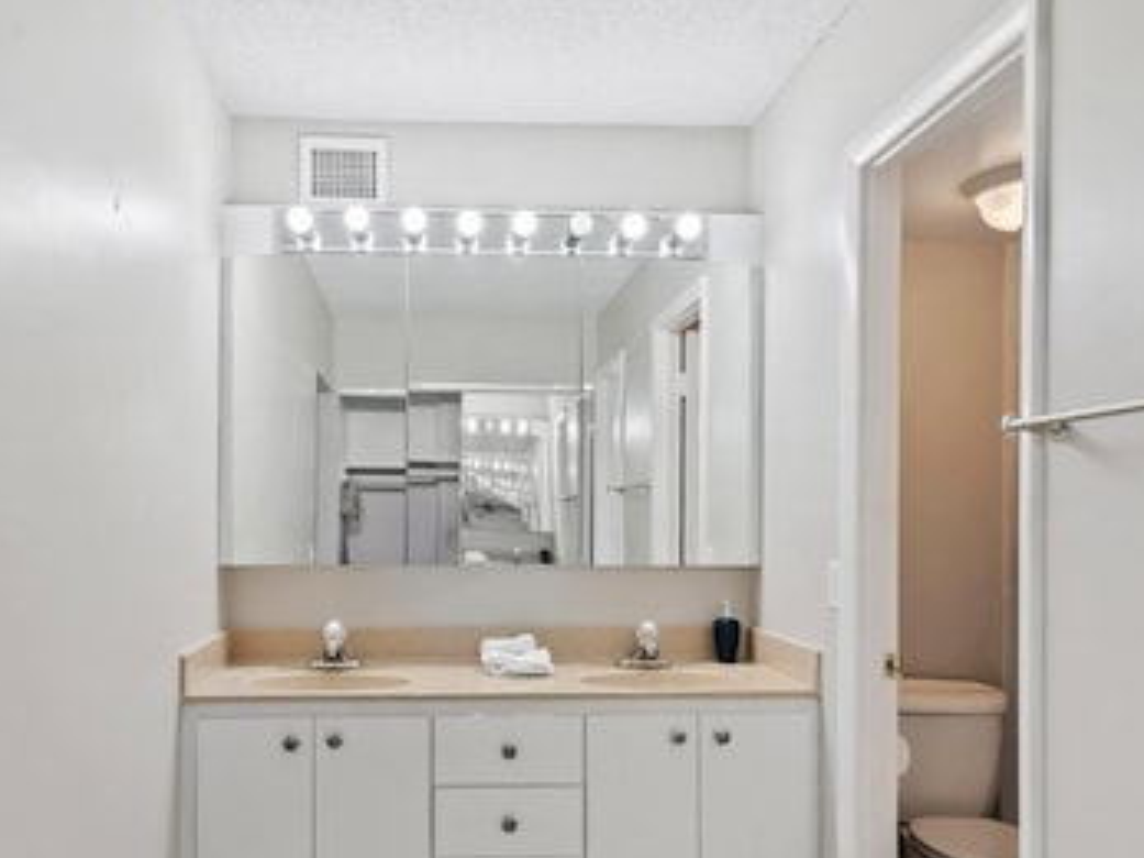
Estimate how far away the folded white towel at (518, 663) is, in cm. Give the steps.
Opposite edges: (482, 666), (552, 662)
True span ≈ 18.3 cm
Span in pixels = √((552 - 482)² + (666 - 662)²) = 70 px
Focal length ≈ 1090 px
Distance = focal length · true span / span in pixels = 1090 · 18.3 / 70 = 285.0 cm
